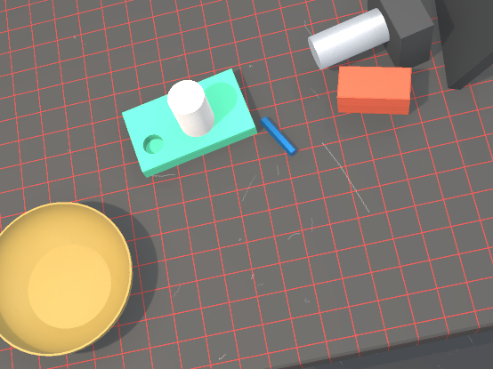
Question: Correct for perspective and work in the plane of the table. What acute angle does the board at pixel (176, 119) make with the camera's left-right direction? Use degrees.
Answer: approximately 20 deg

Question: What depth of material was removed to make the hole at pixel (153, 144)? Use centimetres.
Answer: approximately 1 cm

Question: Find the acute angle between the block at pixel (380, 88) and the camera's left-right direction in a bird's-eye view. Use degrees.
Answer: approximately 6 deg

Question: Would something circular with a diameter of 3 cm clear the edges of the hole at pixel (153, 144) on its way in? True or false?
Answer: false

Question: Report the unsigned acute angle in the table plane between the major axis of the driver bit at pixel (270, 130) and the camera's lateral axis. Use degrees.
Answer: approximately 52 deg

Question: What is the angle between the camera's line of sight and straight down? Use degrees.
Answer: approximately 22 deg

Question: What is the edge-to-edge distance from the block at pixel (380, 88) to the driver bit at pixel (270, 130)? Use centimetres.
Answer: approximately 5 cm

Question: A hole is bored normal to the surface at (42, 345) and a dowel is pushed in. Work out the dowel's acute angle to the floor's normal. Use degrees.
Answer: approximately 49 deg

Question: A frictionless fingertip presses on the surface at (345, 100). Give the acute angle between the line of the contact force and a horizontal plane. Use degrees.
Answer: approximately 2 deg

